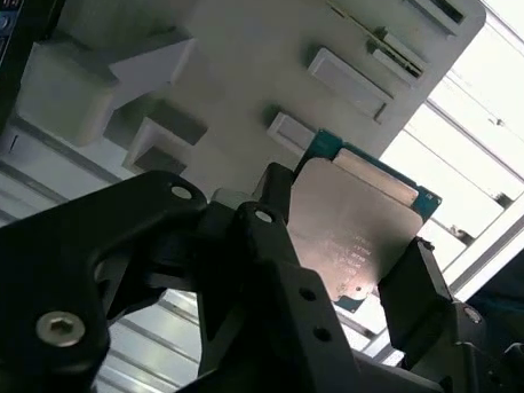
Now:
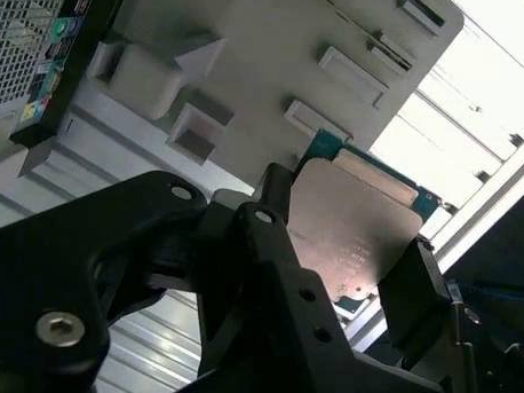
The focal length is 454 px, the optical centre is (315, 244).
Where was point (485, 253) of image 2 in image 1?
hidden
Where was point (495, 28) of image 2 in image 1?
[523, 25]
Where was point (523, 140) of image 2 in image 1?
out of view
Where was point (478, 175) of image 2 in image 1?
[498, 199]
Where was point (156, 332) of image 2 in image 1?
[126, 374]
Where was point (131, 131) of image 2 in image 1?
[86, 148]
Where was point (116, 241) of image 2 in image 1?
on the gripper
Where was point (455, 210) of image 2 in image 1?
[471, 239]
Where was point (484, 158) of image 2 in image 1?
[506, 180]
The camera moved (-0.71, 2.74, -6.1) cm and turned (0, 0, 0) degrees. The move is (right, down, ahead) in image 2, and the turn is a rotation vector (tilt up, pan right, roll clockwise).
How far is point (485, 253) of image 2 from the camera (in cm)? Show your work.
In image 1: hidden, so can't triangulate
Depth ≈ 135.3 cm
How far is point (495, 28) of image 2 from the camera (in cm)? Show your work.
In image 1: (523, 25)
Lens distortion: small
Corrected for the turn = (523, 25) rotated by (0, 0, 0) degrees = (523, 25)
Parallax in x = 523 - 495 = 28 px
Pixels from centre = 523 - 315 = 208 px
Depth = (focal length · move right - pixels from centre · move ahead) / parallax = (454 · (-0.71) - 208 · (-6.1)) / 28 = (-322.34 - (-1268.8)) / 28 = 946.46 / 28 = 33.8 cm
